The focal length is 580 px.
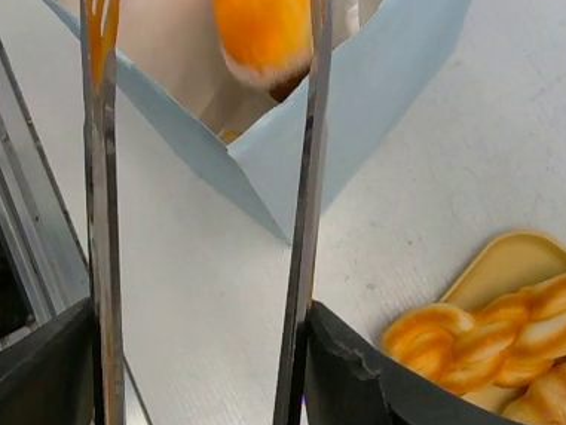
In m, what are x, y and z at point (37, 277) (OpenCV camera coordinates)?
(-0.215, 0.056, 0.489)

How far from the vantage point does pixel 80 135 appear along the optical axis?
506 millimetres

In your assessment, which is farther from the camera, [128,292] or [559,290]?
[128,292]

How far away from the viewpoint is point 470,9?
19.42 inches

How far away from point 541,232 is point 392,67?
0.209 meters

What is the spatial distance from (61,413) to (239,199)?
1.114 feet

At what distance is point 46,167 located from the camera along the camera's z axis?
0.508m

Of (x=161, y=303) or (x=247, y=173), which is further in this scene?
(x=161, y=303)

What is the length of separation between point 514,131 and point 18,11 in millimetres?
453

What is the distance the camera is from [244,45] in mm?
334

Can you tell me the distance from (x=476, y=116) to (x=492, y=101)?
0.017 m

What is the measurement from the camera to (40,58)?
0.527m

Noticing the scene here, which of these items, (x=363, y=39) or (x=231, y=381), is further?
(x=231, y=381)

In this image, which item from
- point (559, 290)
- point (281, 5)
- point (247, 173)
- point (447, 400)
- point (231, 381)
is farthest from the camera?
point (231, 381)

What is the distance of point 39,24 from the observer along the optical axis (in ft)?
1.753

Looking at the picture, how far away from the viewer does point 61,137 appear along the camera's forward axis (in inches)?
19.99

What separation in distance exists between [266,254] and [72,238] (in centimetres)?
17.4

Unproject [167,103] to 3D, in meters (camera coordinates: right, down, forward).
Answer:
(-0.045, -0.042, 0.225)

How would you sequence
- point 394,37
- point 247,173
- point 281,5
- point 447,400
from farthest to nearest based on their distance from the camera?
point 281,5, point 394,37, point 247,173, point 447,400

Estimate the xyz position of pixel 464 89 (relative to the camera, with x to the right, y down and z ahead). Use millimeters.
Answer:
(142, -96, 481)

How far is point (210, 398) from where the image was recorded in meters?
0.451

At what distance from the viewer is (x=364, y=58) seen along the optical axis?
10.22 inches

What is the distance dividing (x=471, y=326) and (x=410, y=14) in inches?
8.94
